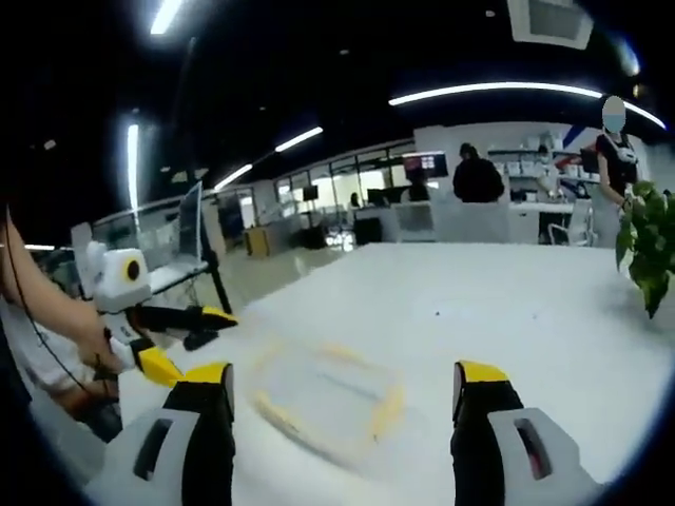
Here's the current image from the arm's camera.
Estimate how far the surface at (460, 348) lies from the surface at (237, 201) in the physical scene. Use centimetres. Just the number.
552.3
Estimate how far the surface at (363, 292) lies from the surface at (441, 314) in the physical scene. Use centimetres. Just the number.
23.2
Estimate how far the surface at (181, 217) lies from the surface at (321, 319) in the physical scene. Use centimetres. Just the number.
68.6
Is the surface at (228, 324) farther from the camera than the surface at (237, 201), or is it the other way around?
surface at (237, 201)
